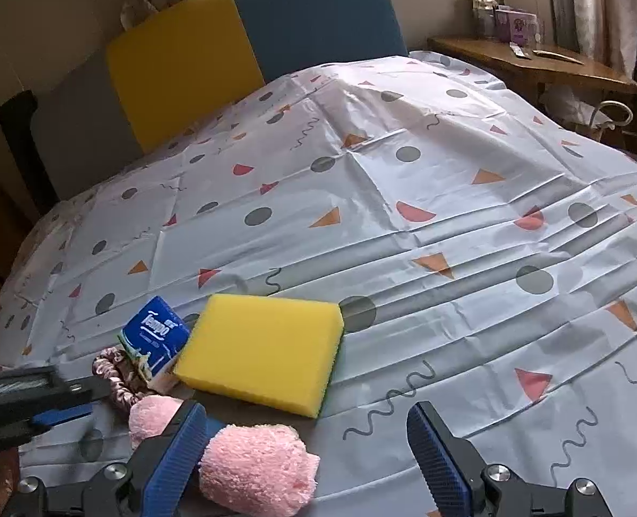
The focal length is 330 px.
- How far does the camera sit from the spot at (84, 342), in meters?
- 0.281 m.
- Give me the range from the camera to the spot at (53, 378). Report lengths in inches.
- 5.4 in.
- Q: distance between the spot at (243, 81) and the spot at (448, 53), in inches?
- 23.7 in.
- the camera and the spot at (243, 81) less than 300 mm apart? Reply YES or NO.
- NO.
